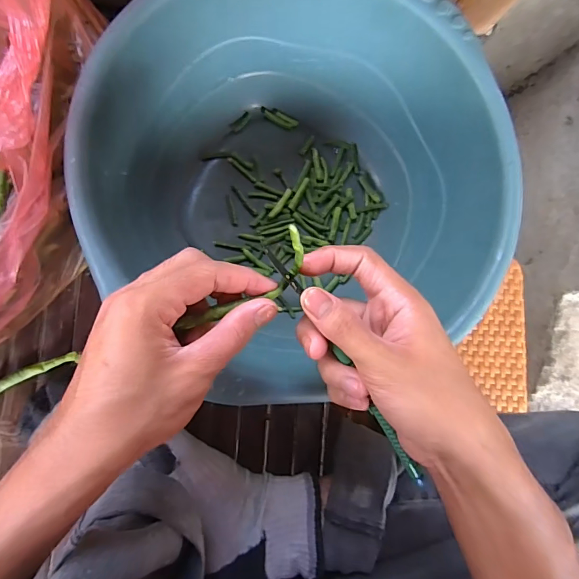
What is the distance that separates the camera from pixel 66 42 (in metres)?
0.307

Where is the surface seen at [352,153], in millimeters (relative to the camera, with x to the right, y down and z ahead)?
(71, -157, 480)

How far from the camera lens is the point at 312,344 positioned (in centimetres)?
23.5

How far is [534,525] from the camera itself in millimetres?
227

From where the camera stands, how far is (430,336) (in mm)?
228

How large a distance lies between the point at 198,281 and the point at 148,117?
9.13 inches

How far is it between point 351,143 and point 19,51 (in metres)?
0.342

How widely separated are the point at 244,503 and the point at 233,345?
0.245 meters

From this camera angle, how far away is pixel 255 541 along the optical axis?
382mm

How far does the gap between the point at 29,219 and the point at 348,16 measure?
1.049 feet

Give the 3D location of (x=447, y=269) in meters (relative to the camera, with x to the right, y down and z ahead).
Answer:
(0.143, -0.018, 0.385)

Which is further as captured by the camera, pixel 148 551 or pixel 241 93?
pixel 241 93

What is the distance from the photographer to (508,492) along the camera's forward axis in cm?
22.0

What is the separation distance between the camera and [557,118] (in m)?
0.921

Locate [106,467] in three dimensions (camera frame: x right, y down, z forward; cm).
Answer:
(-8.2, 7.9, 18.4)

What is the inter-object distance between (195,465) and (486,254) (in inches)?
12.42

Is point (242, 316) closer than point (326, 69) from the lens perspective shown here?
Yes

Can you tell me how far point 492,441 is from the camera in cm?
21.9

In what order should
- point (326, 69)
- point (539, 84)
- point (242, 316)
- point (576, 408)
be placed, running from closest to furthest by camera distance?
point (242, 316)
point (326, 69)
point (576, 408)
point (539, 84)

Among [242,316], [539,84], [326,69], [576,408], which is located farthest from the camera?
[539,84]

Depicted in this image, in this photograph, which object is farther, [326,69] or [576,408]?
[576,408]

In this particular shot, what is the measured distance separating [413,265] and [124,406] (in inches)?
12.57

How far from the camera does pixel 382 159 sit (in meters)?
0.466
